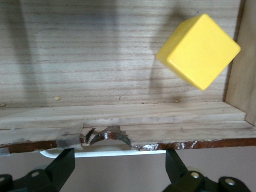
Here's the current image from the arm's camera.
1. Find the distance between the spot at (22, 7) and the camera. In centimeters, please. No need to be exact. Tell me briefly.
Estimated at 16 cm.
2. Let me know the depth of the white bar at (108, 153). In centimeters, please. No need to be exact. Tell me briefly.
About 18 cm from the camera.
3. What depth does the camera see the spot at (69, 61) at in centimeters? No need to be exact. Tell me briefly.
18 cm or so.
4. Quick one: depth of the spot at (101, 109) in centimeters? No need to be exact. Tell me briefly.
I'd say 18 cm.
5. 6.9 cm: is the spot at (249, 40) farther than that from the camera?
yes
